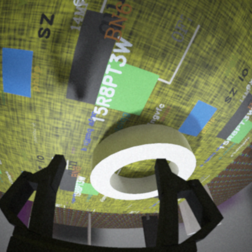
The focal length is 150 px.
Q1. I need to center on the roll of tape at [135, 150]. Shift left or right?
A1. right

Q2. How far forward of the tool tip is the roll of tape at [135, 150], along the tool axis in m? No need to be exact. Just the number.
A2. 0.02

